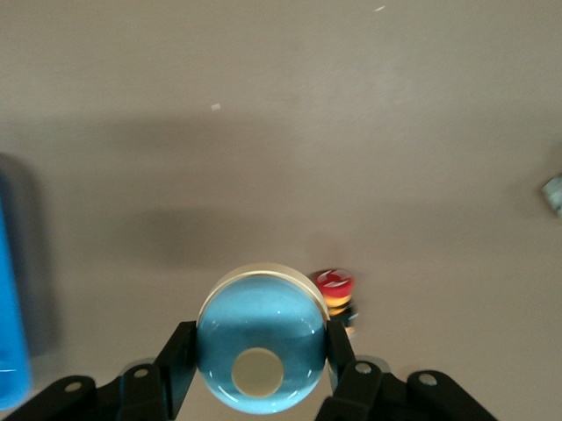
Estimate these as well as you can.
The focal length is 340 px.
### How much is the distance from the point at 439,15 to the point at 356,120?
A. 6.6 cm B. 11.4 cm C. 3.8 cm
B

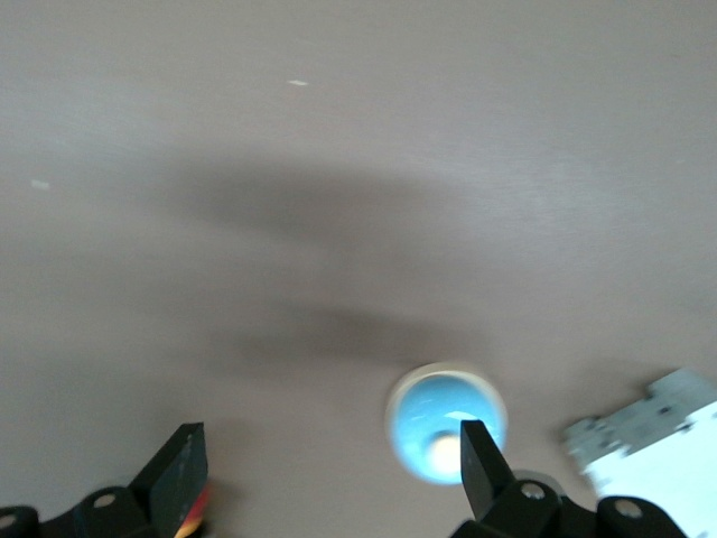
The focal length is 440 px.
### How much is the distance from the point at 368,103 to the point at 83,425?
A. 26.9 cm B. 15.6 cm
A

